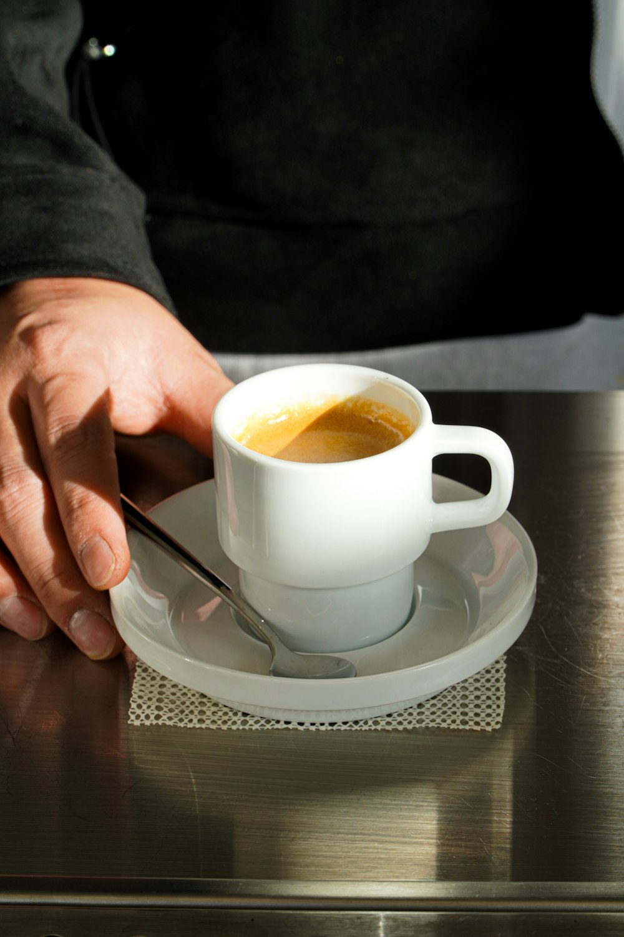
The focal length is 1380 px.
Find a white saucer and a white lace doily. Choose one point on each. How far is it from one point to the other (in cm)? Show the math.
White saucer: at (387, 671), depth ≈ 43.5 cm
White lace doily: at (429, 713), depth ≈ 43.1 cm
Gap across the image ≈ 1.8 cm
Depth gap = 43.5 − 43.1 = 0.4 cm
Distance = √(gap across the image² + depth gap²) = √(1.8² + 0.4²) = 1.8 cm
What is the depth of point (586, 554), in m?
0.52
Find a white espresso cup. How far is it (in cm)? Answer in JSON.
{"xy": [339, 508], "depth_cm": 41.8}
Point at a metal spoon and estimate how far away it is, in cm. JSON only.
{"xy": [239, 607], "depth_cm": 44.8}
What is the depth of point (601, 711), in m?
0.43
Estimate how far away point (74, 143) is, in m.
0.65
